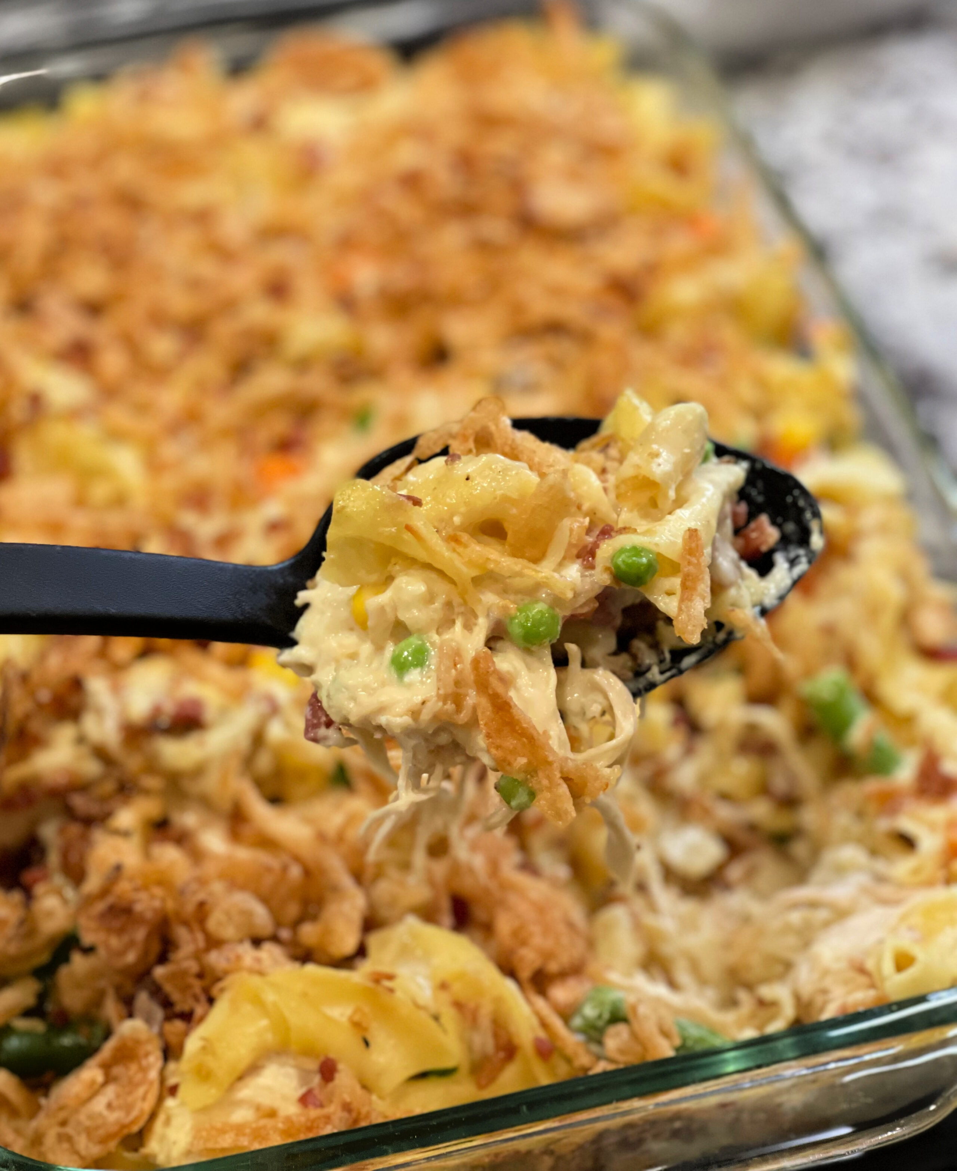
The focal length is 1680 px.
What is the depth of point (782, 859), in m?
0.380
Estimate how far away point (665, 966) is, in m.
0.349
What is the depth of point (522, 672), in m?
0.279
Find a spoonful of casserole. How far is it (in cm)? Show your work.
Location: (538, 592)
Opposite edges: (308, 710), (786, 475)
Apparent size = sqrt((786 - 308)**2 + (710 - 475)**2) = 533 px
Actual size ~ 9.0 cm
Depth = focal length * actual size / apparent size = 1680 * 9.0 / 533 = 28.4 cm
